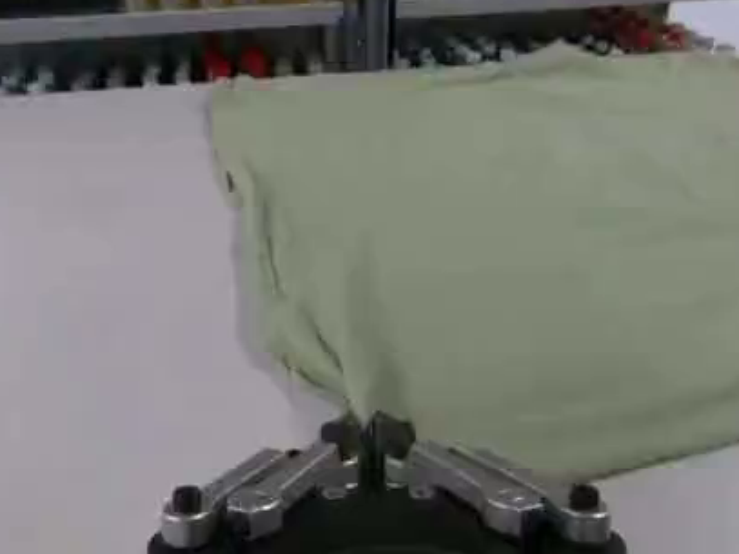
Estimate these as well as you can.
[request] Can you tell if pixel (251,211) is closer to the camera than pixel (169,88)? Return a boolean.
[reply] true
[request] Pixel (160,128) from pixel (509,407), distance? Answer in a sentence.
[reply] The 3D distance between pixel (160,128) and pixel (509,407) comes to 37.4 centimetres.
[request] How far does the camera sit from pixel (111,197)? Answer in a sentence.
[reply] The camera is separated from pixel (111,197) by 38.5 centimetres.
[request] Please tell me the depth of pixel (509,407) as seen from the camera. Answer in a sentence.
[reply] Along the camera's viewing axis, pixel (509,407) is 24.5 centimetres out.
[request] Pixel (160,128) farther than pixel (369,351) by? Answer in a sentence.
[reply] Pixel (160,128) sits deeper in the scene than pixel (369,351), by 21.7 centimetres.
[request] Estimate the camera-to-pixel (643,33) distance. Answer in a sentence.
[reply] From where the picture was taken, pixel (643,33) is about 148.6 centimetres away.
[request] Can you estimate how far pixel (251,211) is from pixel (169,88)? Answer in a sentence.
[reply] The actual distance between pixel (169,88) and pixel (251,211) is close to 27.3 centimetres.
